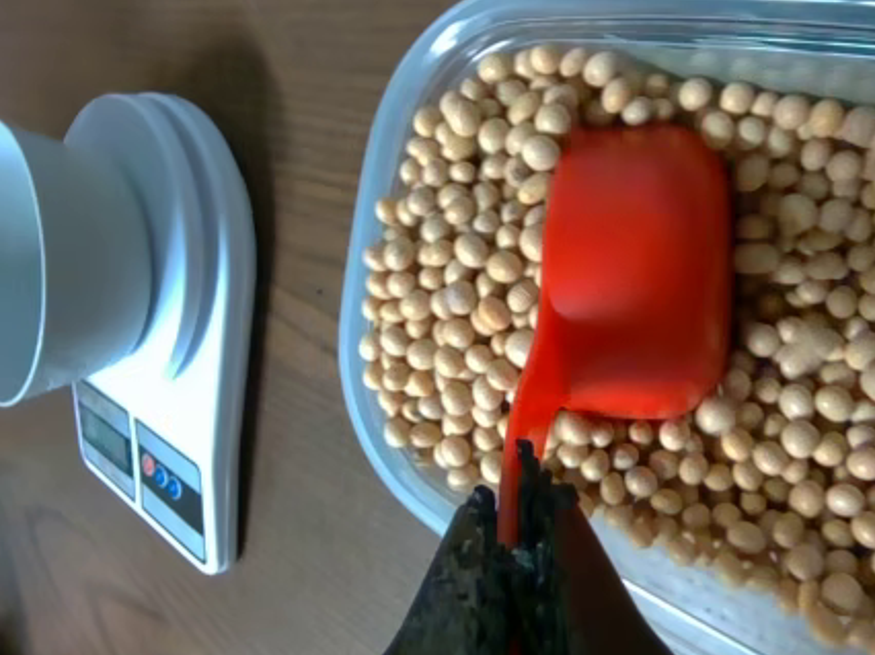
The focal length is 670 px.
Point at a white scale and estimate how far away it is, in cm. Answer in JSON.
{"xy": [161, 405], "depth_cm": 32.1}
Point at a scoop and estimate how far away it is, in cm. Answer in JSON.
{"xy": [631, 341], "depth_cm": 11.7}
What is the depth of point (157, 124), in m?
0.28
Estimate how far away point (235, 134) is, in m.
0.31
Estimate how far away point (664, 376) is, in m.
0.12
